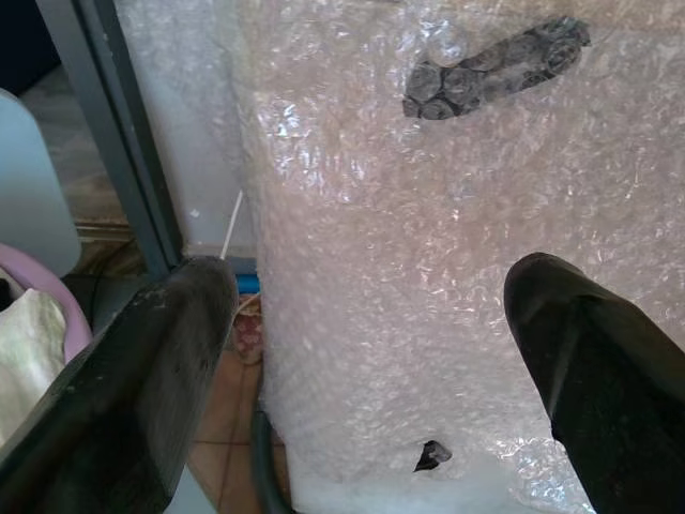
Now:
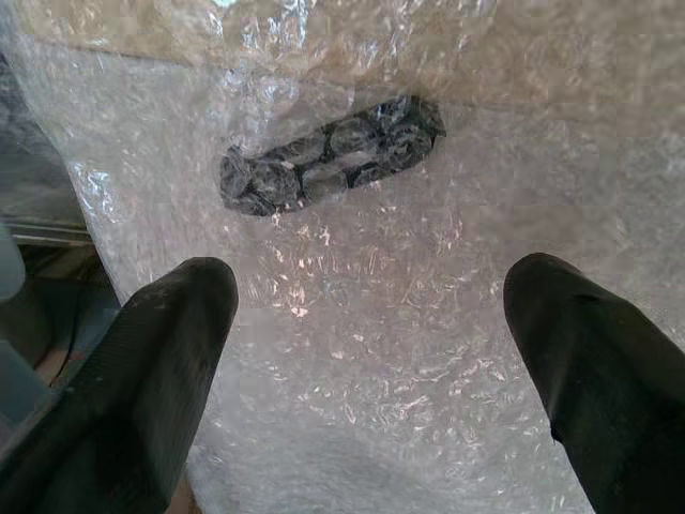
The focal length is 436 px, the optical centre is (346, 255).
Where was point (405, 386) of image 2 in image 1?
hidden
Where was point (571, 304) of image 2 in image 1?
on the gripper
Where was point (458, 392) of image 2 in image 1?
hidden
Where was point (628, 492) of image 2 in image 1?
on the gripper
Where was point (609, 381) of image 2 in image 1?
on the gripper
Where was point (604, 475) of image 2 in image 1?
on the gripper
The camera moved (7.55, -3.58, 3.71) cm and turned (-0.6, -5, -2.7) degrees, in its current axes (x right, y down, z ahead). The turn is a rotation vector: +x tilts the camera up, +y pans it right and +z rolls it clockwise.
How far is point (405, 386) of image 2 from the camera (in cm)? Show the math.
Match in image 1: hidden, so can't triangulate
Depth by eye: about 15.1 cm
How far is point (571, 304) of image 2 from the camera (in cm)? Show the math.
Match in image 1: it moves with the camera, so can't triangulate
Depth by eye: about 7.8 cm
